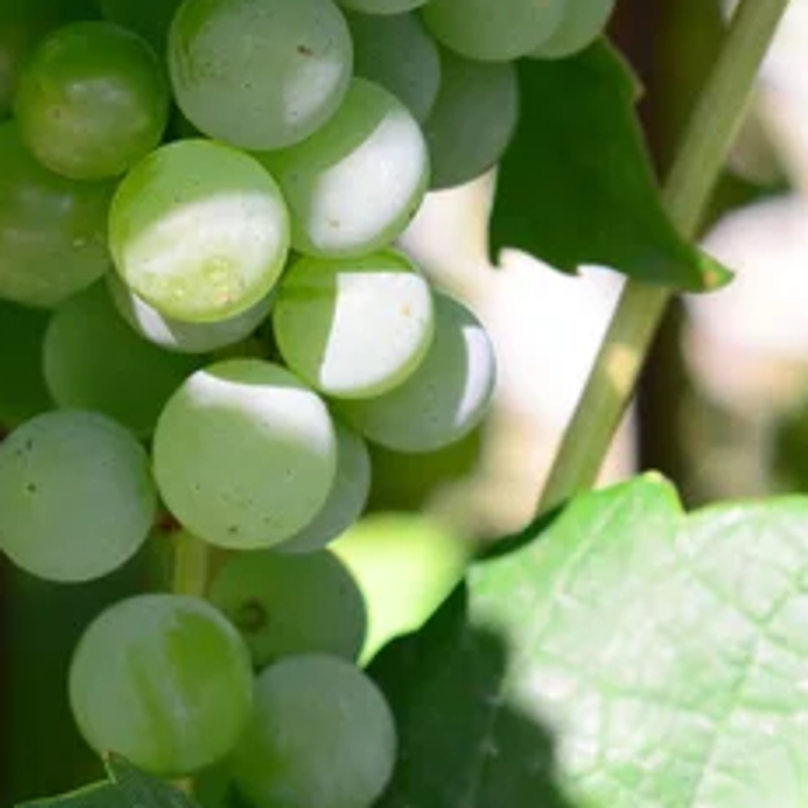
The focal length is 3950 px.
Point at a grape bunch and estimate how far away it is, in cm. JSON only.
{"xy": [243, 169], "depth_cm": 34.4}
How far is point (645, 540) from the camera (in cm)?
38.5
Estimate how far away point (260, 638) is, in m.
0.380
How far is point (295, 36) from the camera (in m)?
0.343
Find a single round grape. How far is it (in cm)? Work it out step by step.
Pixel: (246, 456)
Opposite edges: (236, 362), (253, 550)
Apparent span = sqrt((253 - 236)^2 + (550 - 362)^2) = 189 px
True span ≈ 1.7 cm
Depth = focal length * true span / apparent span = 3950 * 1.7 / 189 = 35.5 cm
